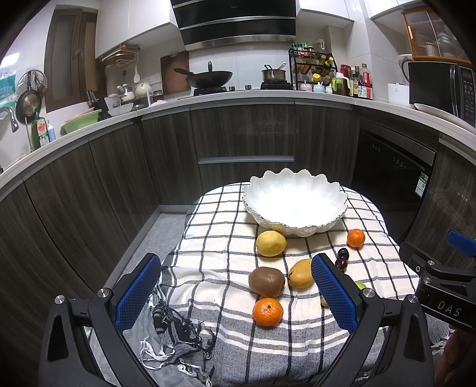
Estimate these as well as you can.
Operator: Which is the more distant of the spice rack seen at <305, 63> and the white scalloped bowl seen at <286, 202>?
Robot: spice rack
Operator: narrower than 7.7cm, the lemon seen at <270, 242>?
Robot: yes
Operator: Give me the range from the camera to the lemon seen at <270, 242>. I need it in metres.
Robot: 0.347
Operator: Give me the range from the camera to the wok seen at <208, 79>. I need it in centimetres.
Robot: 98.4
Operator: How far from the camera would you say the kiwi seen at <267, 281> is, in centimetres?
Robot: 27.0
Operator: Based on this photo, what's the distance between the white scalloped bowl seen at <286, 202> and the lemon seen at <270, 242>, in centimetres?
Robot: 22.4
